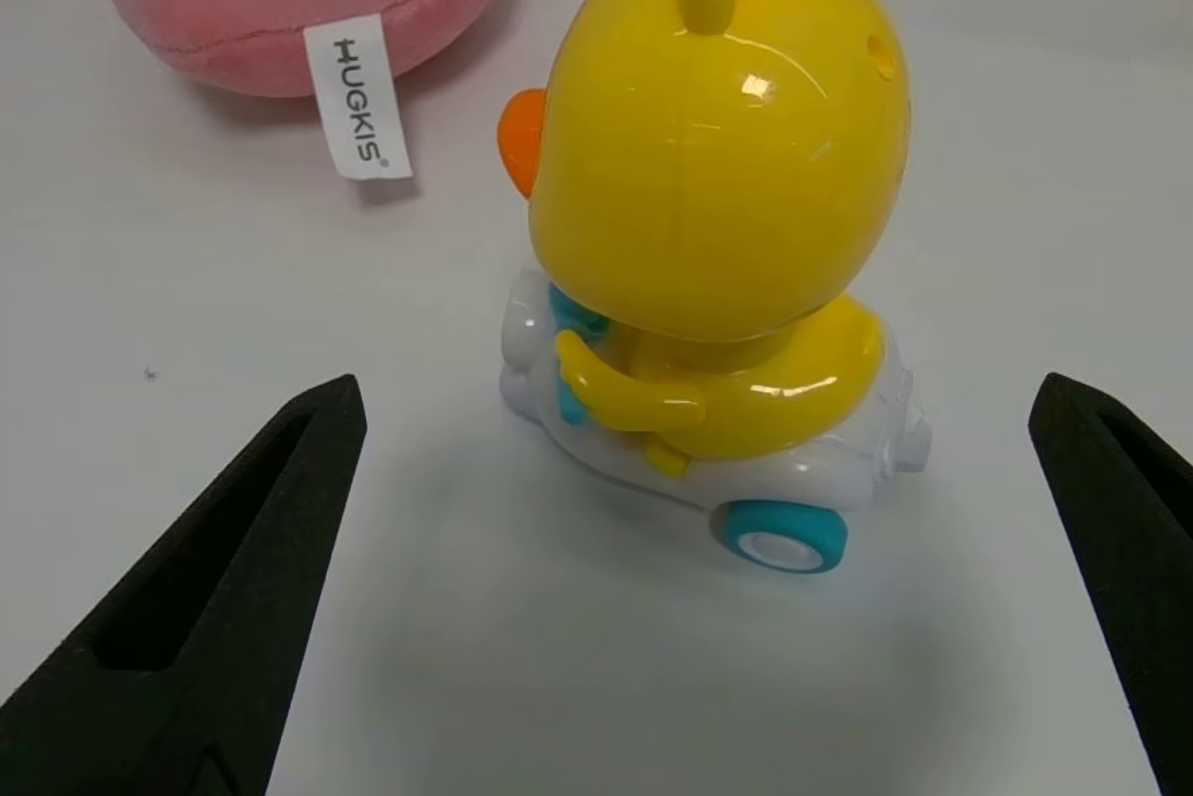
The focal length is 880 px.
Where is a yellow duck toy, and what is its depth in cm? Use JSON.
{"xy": [704, 146], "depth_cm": 10.5}
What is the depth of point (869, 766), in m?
0.169
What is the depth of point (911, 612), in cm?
18.2
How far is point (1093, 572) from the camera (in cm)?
10.1
